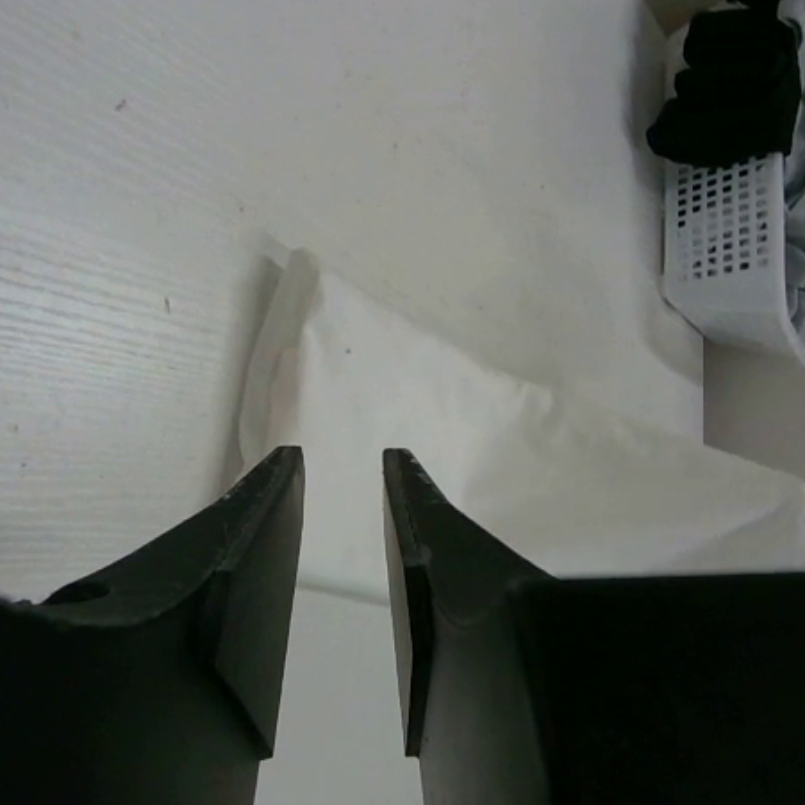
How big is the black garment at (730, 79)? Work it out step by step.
True size ≈ 13.1 cm
Endpoints: (714, 167), (744, 9)
Size in the image = √((744 - 714)² + (167 - 9)²) = 161 px
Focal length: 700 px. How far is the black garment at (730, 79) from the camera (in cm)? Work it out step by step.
Distance = focal length × true size / size in the image = 700 × 13.1 / 161 = 57.0 cm
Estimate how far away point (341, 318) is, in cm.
29.0
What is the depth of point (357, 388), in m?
0.298
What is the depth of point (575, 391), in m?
0.487
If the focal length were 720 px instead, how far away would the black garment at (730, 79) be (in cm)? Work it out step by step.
Distance = focal length × true size / size in the image = 720 × 13.1 / 161 = 58.6 cm
